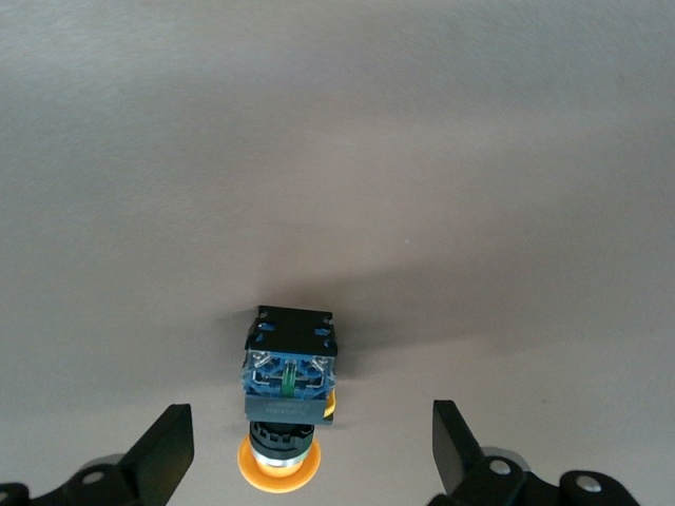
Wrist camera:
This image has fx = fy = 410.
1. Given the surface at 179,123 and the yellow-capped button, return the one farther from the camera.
the yellow-capped button
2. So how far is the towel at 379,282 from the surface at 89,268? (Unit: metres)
no towel in view
